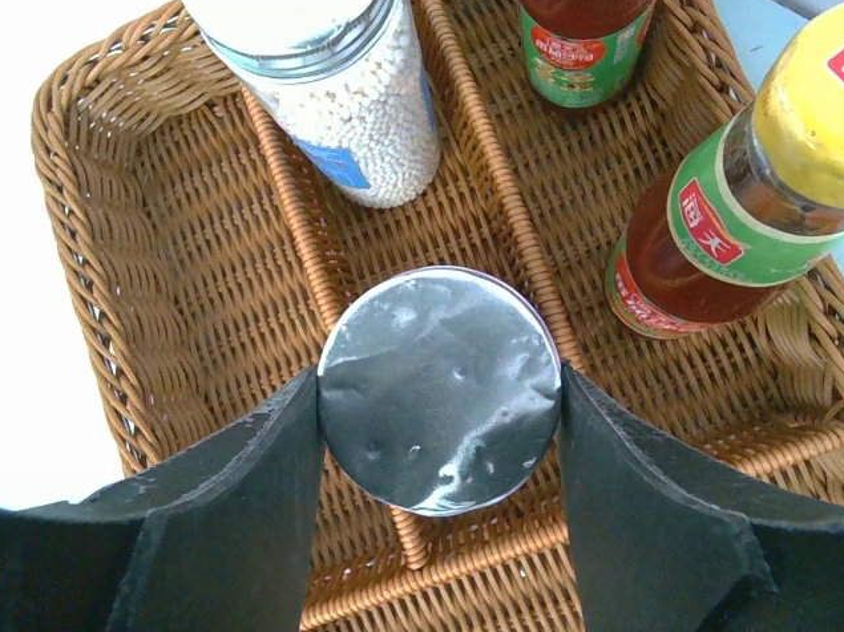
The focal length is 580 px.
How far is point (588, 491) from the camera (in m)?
0.108
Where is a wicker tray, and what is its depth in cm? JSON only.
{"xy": [222, 254], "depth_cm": 29.9}
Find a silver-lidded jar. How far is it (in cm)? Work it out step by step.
Position in the image: (437, 365)
Endpoints: (439, 267), (439, 515)
Apparent size = 515 - 267 = 248 px
True size ≈ 5.6 cm
Distance from the camera = focal length * true size / apparent size = 580 * 5.6 / 248 = 13.1 cm
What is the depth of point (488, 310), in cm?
12.7
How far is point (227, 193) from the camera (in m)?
0.301
